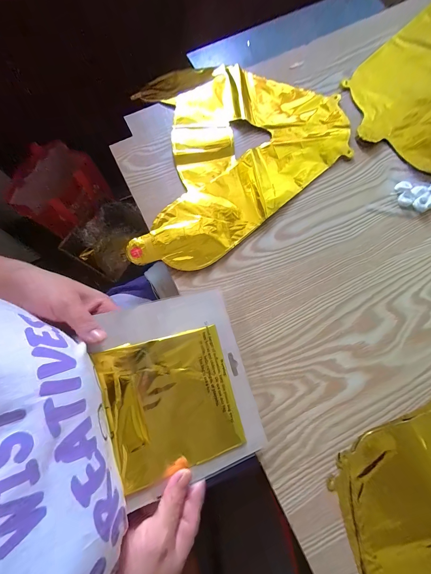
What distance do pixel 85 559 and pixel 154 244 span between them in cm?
29.8

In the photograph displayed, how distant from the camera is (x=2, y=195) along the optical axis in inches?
27.93

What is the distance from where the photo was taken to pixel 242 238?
35.5 cm

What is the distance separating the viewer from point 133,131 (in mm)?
398

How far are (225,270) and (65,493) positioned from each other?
0.886ft

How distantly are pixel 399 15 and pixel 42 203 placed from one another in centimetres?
97.0

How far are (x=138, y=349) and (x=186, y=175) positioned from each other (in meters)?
0.268

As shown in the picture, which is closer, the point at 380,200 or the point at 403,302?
the point at 403,302

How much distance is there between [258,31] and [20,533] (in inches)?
29.29

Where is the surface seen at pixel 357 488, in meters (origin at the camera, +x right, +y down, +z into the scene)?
(0.169, 0.241, 0.288)

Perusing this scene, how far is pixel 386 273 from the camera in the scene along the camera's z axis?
0.348 metres

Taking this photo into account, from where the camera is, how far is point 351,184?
384mm

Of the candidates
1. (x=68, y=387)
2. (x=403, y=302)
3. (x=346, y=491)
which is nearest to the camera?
(x=68, y=387)

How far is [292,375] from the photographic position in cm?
31.5

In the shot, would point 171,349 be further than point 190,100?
No

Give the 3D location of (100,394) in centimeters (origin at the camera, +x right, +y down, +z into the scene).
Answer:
(-10.2, 9.5, 21.5)

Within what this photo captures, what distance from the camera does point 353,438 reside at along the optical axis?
30.0 cm

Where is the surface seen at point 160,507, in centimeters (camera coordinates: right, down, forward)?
(-5.1, 20.3, 22.3)

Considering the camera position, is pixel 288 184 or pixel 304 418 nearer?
pixel 304 418

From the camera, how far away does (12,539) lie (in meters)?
0.131

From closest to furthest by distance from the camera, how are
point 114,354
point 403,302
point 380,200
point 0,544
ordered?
point 0,544 → point 114,354 → point 403,302 → point 380,200

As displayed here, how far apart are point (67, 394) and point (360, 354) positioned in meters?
0.335

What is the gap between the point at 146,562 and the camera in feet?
0.649
